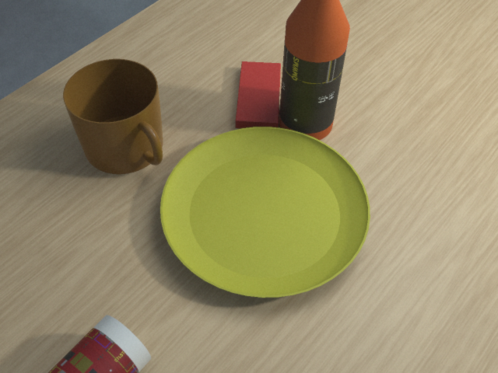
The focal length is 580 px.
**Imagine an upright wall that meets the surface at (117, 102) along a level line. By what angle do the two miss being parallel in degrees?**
3 deg

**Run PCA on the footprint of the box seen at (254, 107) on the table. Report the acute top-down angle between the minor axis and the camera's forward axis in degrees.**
86 deg

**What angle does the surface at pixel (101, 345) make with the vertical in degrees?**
89 deg

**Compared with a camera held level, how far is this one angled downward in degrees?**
52 deg

